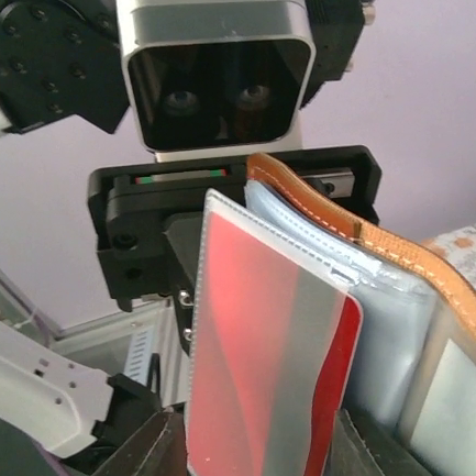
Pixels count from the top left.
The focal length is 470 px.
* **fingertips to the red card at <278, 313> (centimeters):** 2.5
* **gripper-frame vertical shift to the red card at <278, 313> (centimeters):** 2.0 up
